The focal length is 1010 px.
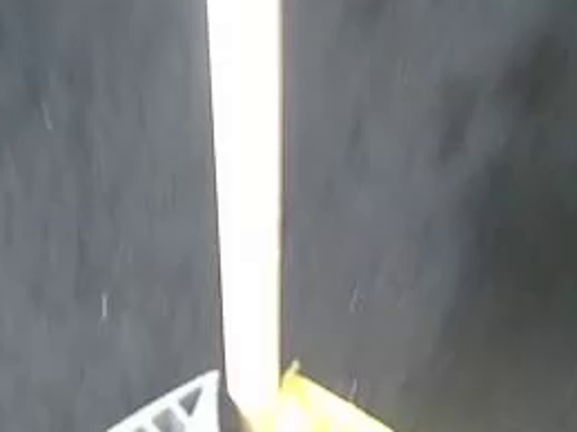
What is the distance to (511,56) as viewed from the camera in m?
0.18

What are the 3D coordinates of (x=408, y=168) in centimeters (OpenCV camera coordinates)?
(2.2, -0.9, 18.4)

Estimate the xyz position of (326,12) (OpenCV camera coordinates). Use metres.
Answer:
(0.007, -0.037, 0.183)

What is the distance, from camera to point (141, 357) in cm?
19.4

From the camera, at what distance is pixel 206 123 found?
188 mm

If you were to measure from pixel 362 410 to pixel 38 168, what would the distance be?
77 mm

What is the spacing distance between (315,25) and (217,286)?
51mm

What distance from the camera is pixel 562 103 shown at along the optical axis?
17.9cm

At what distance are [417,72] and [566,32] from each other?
0.03 m

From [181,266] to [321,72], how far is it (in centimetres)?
4.5

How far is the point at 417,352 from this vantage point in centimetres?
18.7

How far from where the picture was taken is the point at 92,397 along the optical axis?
0.642 ft

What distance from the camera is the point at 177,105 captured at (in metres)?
0.19

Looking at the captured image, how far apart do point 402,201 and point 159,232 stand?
0.05m

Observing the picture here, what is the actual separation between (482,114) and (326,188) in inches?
1.21

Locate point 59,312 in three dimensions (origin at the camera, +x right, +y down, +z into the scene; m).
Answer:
(-0.044, 0.019, 0.195)

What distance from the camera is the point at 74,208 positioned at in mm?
193

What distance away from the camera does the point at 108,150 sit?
0.625 ft
